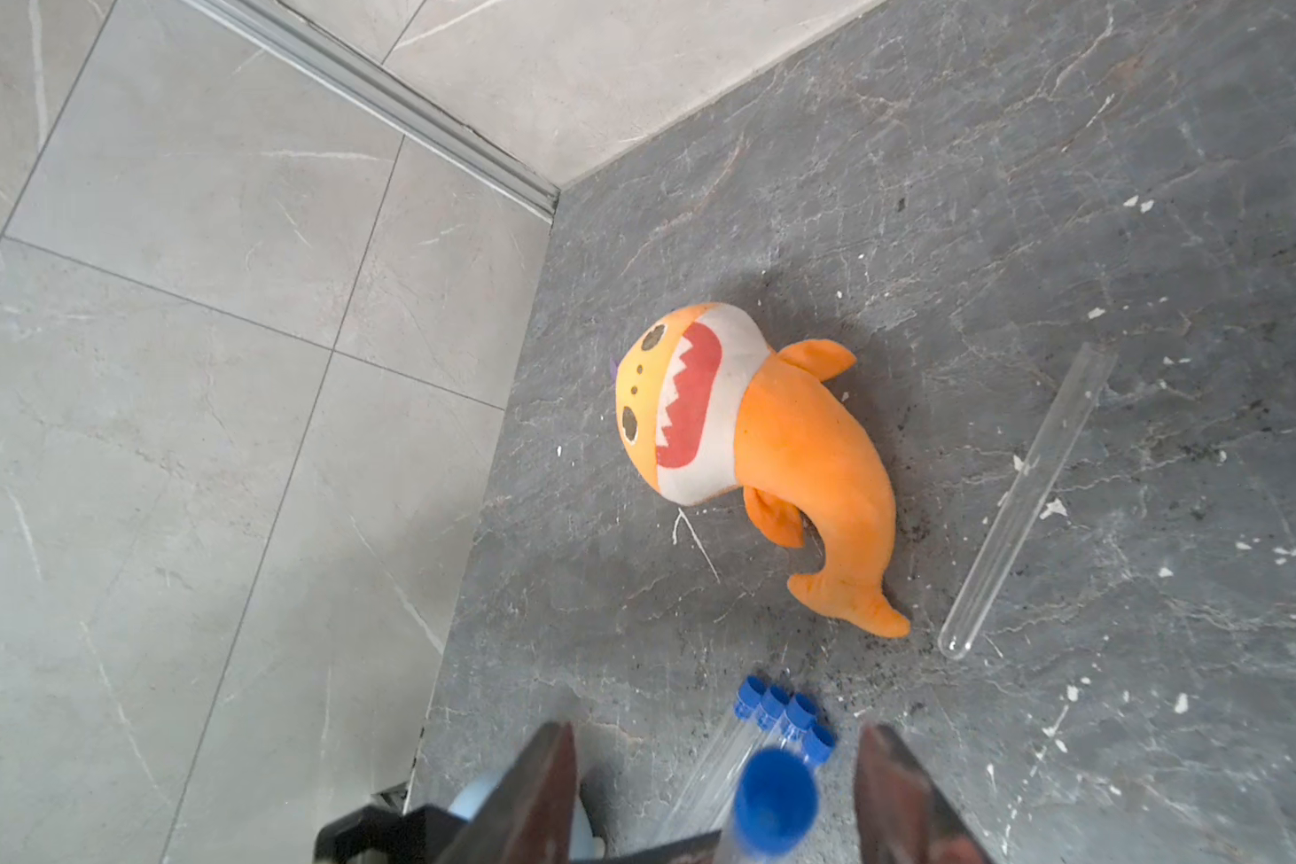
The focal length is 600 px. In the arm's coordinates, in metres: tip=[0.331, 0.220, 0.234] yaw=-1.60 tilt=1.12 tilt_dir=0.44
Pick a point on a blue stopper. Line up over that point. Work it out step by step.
Blue stopper: at (778, 787)
Spot straight below the gripper: (1099, 742)
Error right in the picture ≈ -0.008 m
Error up in the picture ≈ -0.006 m
Picture right, in the arm's axes = (cos(yaw), sin(yaw)) = (cos(-1.60), sin(-1.60)) = (-0.029, -1.000)
Picture up, in the arm's axes = (-sin(yaw), cos(yaw)) = (1.000, -0.029)
Move = error right × picture right + error up × picture up = -0.008 × (-0.029, -1.000) + (-0.006) × (1.000, -0.029) = (-0.006, 0.008) m
New position = tip + move = (0.331, 0.220) + (-0.006, 0.008) = (0.325, 0.228) m
Length of the move = √((-0.006)² + 0.008²) = 0.010 m
Lined up before the move (within 0.02 m)? 0.010 < 0.02, so yes
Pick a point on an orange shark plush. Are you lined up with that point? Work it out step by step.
Orange shark plush: at (730, 417)
Spot straight below the gripper: (1099, 742)
Error right in the picture ≈ -0.127 m
Error up in the picture ≈ 0.147 m
Picture right, in the arm's axes = (cos(yaw), sin(yaw)) = (cos(-1.60), sin(-1.60)) = (-0.029, -1.000)
Picture up, in the arm's axes = (-sin(yaw), cos(yaw)) = (1.000, -0.029)
Move = error right × picture right + error up × picture up = -0.127 × (-0.029, -1.000) + 0.147 × (1.000, -0.029) = (0.151, 0.123) m
New position = tip + move = (0.331, 0.220) + (0.151, 0.123) = (0.482, 0.343) m
Length of the move = √(0.151² + 0.123²) = 0.195 m
Lined up (within 0.02 m)? 0.195 ≥ 0.02, so no
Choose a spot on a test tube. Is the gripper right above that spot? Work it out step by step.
Test tube: at (1080, 392)
Spot straight below the gripper: (1099, 742)
Error right in the picture ≈ 0.028 m (as if seen from straight overhead; perspective puts the point's pixel left of the landing spot)
Error up in the picture ≈ 0.135 m
Picture right, in the arm's axes = (cos(yaw), sin(yaw)) = (cos(-1.60), sin(-1.60)) = (-0.029, -1.000)
Picture up, in the arm's axes = (-sin(yaw), cos(yaw)) = (1.000, -0.029)
Move = error right × picture right + error up × picture up = 0.028 × (-0.029, -1.000) + 0.135 × (1.000, -0.029) = (0.134, -0.032) m
New position = tip + move = (0.331, 0.220) + (0.134, -0.032) = (0.465, 0.188) m
Length of the move = √(0.134² + (-0.032)²) = 0.138 m
Lined up (within 0.02 m)? 0.138 ≥ 0.02, so no
